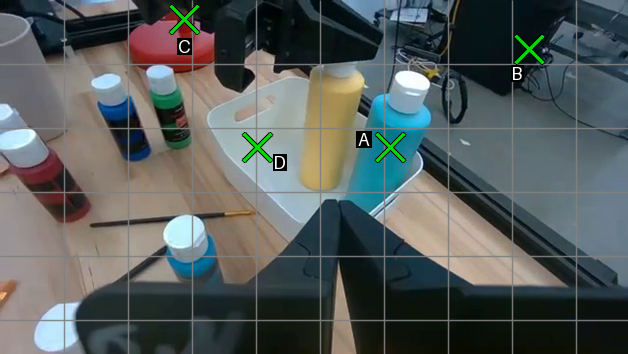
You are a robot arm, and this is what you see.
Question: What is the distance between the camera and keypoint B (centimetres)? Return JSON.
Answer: {"answer_cm": 194.6}

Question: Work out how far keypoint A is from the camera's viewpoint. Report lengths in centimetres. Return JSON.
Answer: {"answer_cm": 26.4}

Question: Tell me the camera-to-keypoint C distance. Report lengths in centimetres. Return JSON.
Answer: {"answer_cm": 52.7}

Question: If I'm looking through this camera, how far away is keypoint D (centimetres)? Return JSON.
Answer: {"answer_cm": 41.3}

